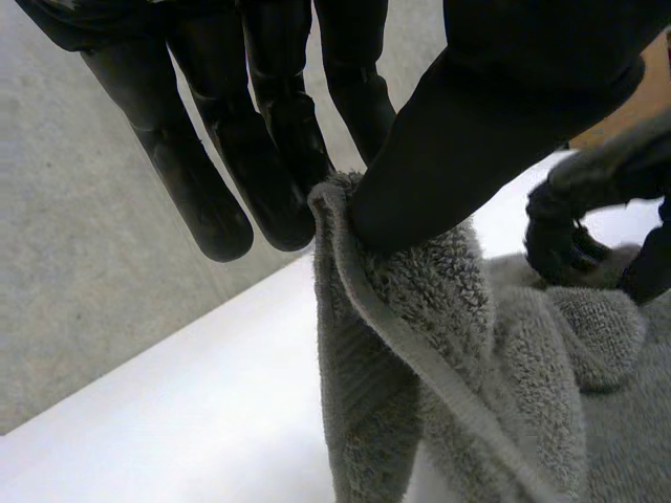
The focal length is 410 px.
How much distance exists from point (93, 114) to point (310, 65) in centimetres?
40.7

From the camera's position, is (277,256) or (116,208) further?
(277,256)

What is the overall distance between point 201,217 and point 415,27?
3.328ft

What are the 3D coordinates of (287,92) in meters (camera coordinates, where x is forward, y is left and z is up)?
(0.147, 0.017, 0.058)

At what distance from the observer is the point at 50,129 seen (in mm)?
585

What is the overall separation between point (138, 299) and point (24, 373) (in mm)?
179

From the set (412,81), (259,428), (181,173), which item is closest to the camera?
(181,173)

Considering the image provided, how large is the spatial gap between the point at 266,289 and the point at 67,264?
11.93 inches

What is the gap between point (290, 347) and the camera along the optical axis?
495 millimetres

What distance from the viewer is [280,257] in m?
0.797

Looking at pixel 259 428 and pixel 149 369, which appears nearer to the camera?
pixel 259 428

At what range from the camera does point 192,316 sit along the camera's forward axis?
0.709 m

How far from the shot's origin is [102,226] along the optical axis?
2.061 ft

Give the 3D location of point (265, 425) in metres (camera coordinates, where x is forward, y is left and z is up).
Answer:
(0.381, 0.066, -0.159)

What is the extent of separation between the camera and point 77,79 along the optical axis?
0.599 metres

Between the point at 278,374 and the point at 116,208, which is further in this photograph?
the point at 116,208

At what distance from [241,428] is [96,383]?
0.359m

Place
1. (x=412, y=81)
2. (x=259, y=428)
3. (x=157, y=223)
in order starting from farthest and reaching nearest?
(x=412, y=81)
(x=157, y=223)
(x=259, y=428)

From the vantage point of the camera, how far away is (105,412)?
522 mm

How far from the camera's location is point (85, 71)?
60.5cm

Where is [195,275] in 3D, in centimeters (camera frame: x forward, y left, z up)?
(71.1, 24.4, -3.5)

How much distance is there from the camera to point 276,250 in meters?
0.794

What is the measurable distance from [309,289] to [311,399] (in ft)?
0.860
